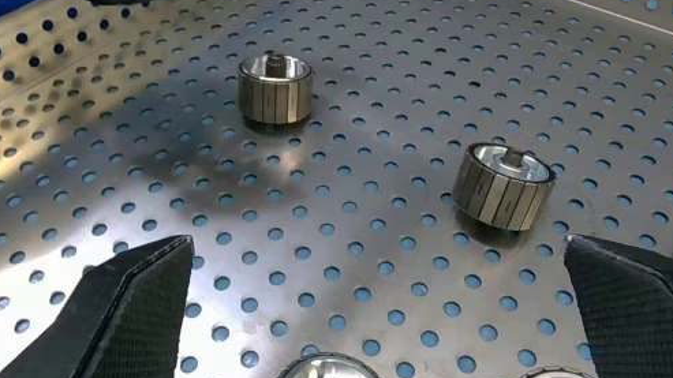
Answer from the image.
How far off is the metal roller at (503, 190) from whoever took this picture?
(A) 8 inches (B) 12 inches
(A) 8 inches
Does the metal roller at (503, 190) stretch wider than 2 inches?
(A) No (B) Yes
(A) No
